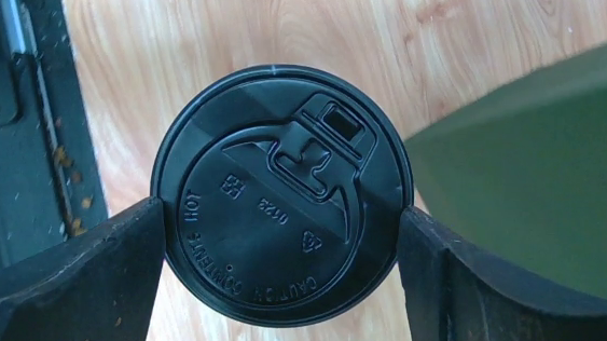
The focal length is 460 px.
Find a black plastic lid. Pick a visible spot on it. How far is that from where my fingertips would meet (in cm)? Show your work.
Where the fingertips would meet: pixel (280, 211), depth ≈ 14.9 cm
Black plastic lid: pixel (283, 173), depth ≈ 14.6 cm
Ahead = object depth - fingertip depth = 14.6 - 14.9 = -0.3 cm
Right of the fingertips ≈ 0.1 cm
Down from the fingertips ≈ -1.2 cm
Distance = √(ahead² + right² + down²) = √((-0.3)² + 0.1² + (-1.2)²) = 1.2 cm
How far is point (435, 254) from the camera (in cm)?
10.3
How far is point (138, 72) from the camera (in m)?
0.35
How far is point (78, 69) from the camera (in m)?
0.35
